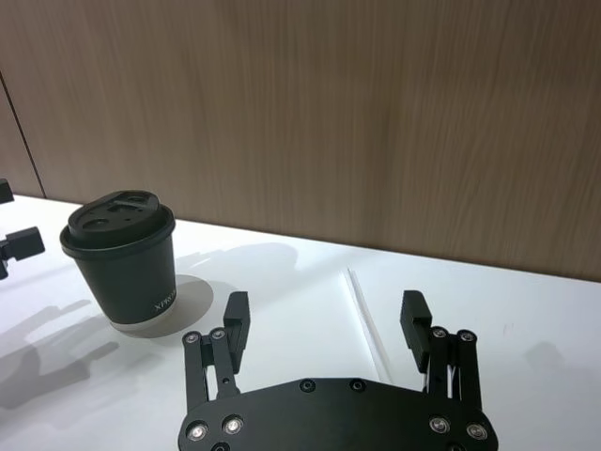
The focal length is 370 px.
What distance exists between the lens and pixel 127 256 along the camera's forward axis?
0.29 meters

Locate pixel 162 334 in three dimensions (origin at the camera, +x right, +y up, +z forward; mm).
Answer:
(-127, -99, 334)

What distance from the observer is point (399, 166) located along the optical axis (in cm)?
39.7

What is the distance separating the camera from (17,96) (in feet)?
1.70

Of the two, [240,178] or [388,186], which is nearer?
[388,186]

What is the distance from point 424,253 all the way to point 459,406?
34.6 cm

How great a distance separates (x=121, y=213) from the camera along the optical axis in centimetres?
30.5

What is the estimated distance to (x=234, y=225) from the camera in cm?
50.9

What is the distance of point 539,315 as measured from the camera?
0.35m

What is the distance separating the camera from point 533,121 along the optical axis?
337 millimetres

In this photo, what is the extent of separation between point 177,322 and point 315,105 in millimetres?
261

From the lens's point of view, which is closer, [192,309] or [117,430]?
[117,430]

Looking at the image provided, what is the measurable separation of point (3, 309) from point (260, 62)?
1.187 ft

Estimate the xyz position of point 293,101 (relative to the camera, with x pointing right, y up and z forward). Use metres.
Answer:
(-0.010, 0.135, 0.401)

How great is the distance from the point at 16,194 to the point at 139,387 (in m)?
0.51

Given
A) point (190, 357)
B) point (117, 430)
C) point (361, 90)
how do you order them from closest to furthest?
point (190, 357), point (117, 430), point (361, 90)

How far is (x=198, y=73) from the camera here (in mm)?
420

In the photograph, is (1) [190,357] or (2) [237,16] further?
(2) [237,16]

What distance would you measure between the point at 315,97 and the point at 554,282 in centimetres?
32.5

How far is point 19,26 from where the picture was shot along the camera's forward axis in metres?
0.46

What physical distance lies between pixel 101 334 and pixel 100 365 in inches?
1.47

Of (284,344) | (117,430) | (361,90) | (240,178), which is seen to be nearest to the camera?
(117,430)

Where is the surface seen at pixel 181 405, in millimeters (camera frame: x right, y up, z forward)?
(-90, -134, 273)
